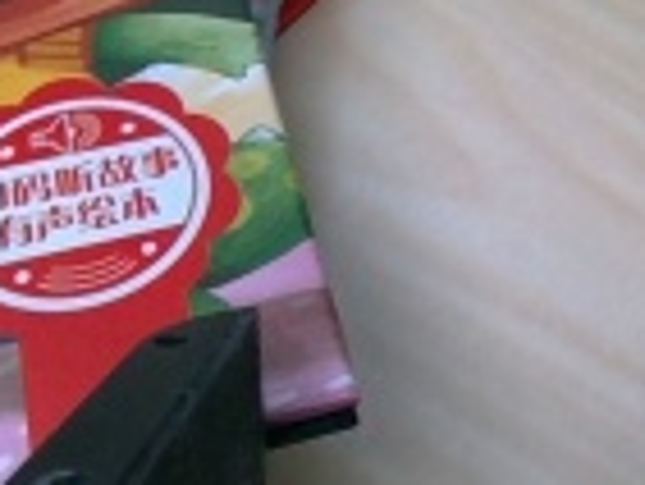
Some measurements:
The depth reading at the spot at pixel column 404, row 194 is 163 millimeters.
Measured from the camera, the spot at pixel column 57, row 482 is 69 millimeters away.
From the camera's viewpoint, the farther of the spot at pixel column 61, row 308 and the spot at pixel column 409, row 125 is the spot at pixel column 409, row 125.
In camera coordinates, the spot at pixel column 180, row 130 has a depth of 127 millimeters.
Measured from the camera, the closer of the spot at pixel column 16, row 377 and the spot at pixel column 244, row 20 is the spot at pixel column 16, row 377.
